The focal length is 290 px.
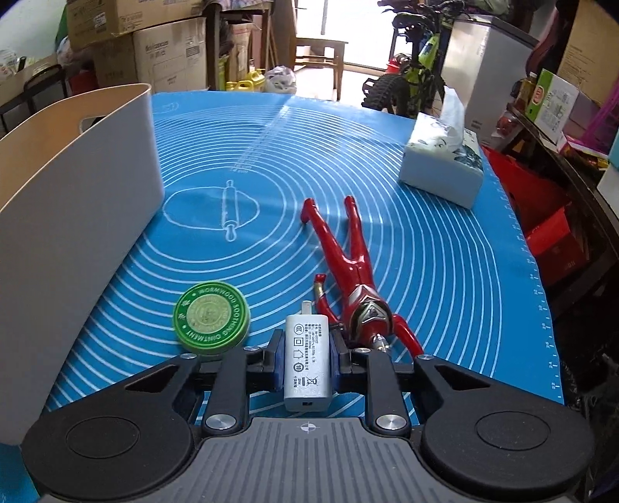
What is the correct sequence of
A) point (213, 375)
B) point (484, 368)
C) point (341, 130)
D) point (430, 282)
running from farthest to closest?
1. point (341, 130)
2. point (430, 282)
3. point (484, 368)
4. point (213, 375)

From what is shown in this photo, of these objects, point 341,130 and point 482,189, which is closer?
point 482,189

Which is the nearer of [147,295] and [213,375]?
[213,375]

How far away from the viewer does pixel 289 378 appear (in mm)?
114

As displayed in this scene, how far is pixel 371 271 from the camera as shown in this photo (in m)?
0.194

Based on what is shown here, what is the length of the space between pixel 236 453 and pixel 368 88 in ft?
3.524

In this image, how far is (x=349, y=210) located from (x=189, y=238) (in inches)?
5.30

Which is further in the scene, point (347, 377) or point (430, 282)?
point (430, 282)

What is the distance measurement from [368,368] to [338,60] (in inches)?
78.65

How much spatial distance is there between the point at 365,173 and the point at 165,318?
25.0 centimetres

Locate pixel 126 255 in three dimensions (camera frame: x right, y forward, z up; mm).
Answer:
(-155, 211, 14)

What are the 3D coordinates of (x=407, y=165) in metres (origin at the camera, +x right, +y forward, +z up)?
(0.105, 0.282, 0.114)

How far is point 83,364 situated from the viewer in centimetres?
14.8

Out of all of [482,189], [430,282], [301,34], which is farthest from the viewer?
[301,34]

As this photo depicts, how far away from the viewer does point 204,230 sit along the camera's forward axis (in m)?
0.234

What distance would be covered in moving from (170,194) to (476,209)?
13.23 inches

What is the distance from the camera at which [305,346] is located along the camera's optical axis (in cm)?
12.4

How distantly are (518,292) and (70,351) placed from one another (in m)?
0.377

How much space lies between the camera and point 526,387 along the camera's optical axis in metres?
0.161

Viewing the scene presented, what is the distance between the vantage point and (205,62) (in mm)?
926

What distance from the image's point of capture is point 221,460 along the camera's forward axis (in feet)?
0.148

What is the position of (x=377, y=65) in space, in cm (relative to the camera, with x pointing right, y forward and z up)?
(72.5, 242.8, 217.4)

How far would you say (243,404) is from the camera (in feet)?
0.214
